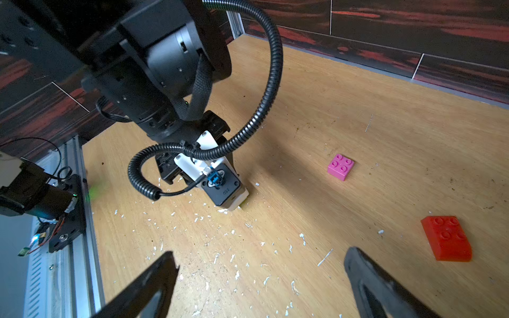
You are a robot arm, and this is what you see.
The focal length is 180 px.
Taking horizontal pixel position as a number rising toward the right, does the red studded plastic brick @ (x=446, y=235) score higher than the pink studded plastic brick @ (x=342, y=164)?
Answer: Yes
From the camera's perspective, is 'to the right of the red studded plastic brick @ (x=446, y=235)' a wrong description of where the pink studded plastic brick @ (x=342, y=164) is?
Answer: Yes
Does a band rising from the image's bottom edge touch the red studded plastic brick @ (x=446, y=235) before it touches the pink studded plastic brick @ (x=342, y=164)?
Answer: Yes
